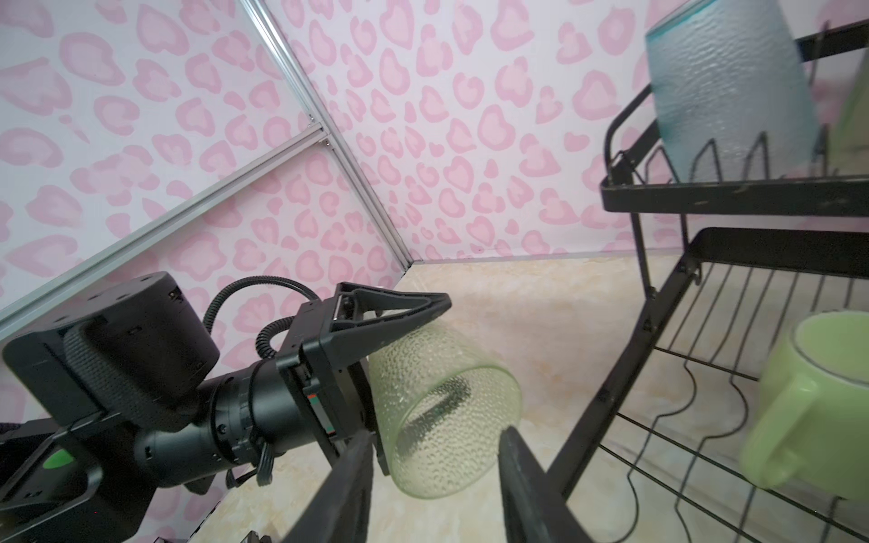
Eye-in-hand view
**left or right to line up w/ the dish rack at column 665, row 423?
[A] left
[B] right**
B

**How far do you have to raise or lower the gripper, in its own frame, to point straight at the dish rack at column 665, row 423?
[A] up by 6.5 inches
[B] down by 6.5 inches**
B

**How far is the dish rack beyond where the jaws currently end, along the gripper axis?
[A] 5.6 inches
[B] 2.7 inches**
A

